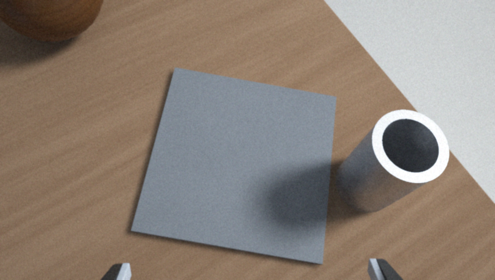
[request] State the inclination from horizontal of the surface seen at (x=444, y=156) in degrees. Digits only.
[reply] 0
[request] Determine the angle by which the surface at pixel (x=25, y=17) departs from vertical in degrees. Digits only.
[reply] 14
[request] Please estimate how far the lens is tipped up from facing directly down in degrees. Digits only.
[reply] 23
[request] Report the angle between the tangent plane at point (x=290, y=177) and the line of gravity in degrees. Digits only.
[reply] 90
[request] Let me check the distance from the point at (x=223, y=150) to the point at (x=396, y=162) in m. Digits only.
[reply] 0.09
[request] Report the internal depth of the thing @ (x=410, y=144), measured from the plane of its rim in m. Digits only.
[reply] 0.05
